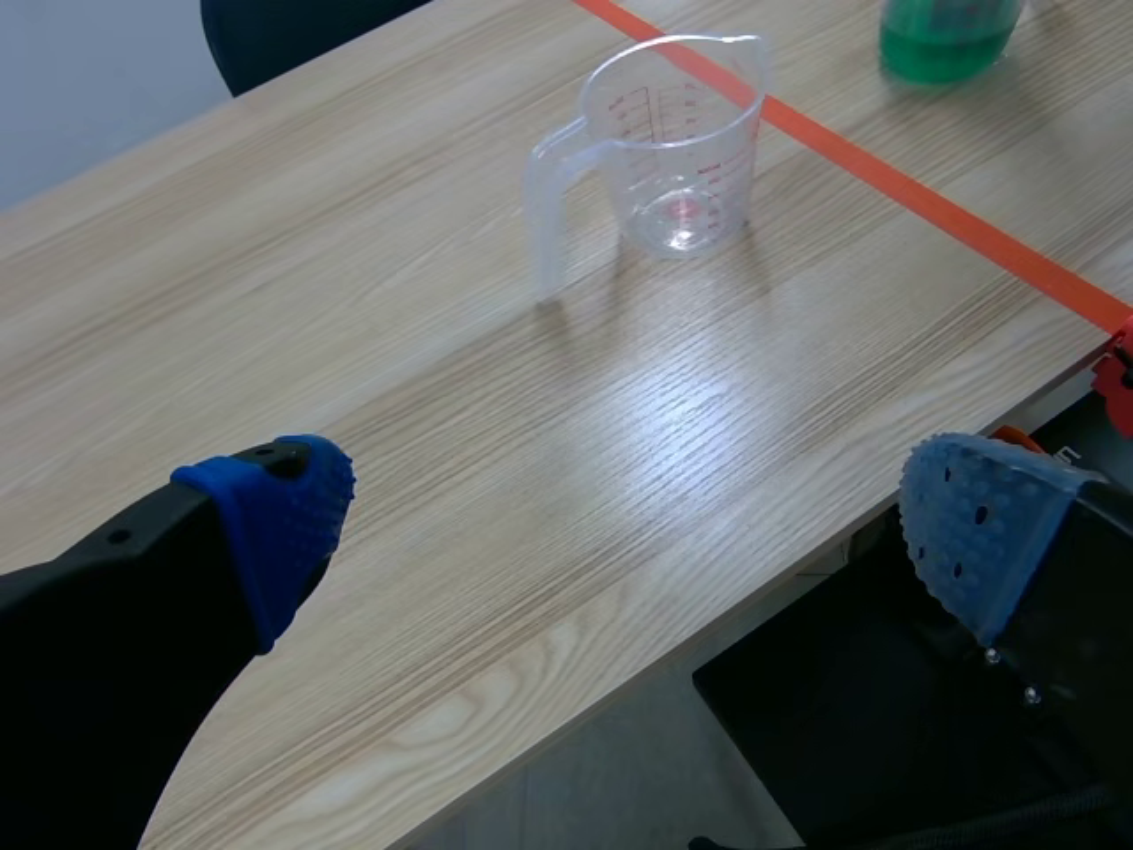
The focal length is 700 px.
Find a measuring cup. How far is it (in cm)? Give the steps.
Position in the image: (694, 202)
Edge pixels: (617, 55), (676, 256)
Apparent span = sqrt((676 - 617)^2 + (256 - 55)^2) = 209 px
Physical span: about 10.9 cm
Depth = focal length * physical span / apparent span = 700 * 10.9 / 209 = 36.5 cm
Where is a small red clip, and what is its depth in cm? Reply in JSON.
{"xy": [1107, 381], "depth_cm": 31.6}
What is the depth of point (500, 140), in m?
0.490
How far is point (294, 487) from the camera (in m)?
0.095
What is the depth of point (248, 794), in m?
0.279
